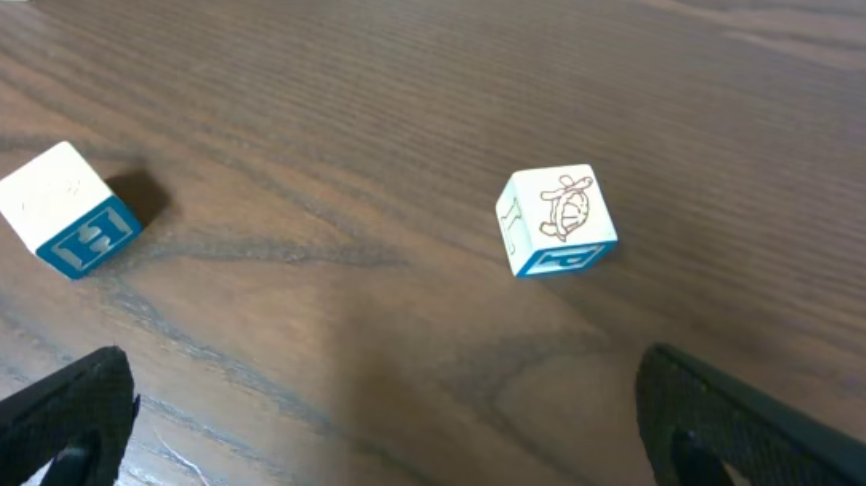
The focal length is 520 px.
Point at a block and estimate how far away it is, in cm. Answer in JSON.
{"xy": [74, 223], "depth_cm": 16.7}
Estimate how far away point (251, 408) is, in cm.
17.0
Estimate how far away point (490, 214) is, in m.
0.21
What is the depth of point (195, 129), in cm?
21.9
